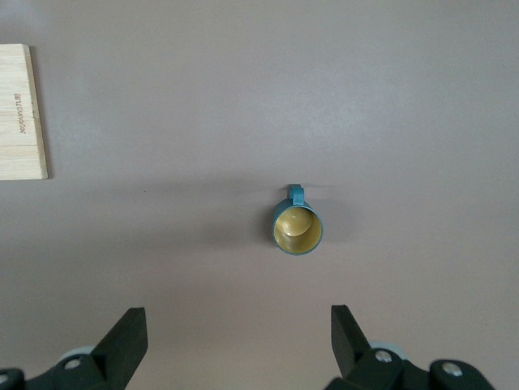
Is the gripper currently to the right of the cup, so that it must move left? True or false?
=> False
Find the depth of the cup.
=> Close to 59.7 centimetres.
